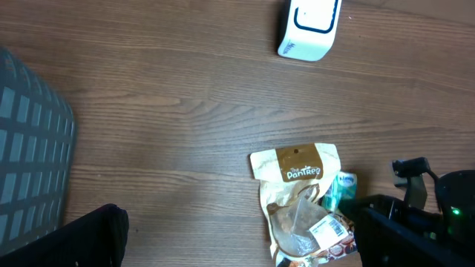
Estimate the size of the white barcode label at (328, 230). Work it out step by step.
Actual size ≈ 4.7 cm
Endpoints: (315, 239), (340, 223)
Size in pixels = sqrt((340 - 315)^2 + (239 - 223)^2) = 30 px
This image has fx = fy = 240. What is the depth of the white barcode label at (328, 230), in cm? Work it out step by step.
Depth = focal length * actual size / size in pixels = 240 * 4.7 / 30 = 37.6 cm
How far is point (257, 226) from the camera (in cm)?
41.2
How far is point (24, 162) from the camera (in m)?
0.24
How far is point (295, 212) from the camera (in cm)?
41.1
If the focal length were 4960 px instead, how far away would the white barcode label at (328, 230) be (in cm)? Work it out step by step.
Depth = focal length * actual size / size in pixels = 4960 * 4.7 / 30 = 777.1 cm
